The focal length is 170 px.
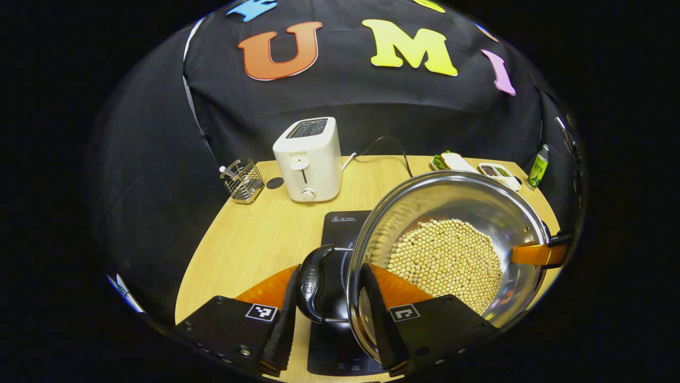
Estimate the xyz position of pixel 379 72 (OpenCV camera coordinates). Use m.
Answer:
(0.131, -0.455, 0.400)

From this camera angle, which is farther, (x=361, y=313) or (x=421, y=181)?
(x=421, y=181)

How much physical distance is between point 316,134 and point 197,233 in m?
0.67

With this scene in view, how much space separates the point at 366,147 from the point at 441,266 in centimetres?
52.4

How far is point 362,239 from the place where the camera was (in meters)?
0.13

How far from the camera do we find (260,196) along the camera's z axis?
41.7cm

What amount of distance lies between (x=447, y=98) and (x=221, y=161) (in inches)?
37.81

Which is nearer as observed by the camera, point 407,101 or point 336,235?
point 336,235

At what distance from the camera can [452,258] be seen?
160 millimetres

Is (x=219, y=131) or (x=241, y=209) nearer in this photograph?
(x=241, y=209)

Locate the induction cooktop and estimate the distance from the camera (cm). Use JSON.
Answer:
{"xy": [343, 229], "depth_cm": 25.9}

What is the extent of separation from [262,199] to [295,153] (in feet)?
0.62

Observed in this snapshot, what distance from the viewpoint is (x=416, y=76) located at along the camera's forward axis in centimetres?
39.5

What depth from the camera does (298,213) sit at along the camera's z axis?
14.02 inches

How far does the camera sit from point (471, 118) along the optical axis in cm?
46.0

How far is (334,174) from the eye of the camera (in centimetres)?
35.7

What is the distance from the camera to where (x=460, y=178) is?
0.570ft

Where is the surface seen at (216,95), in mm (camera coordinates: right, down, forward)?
(-451, -416, 388)
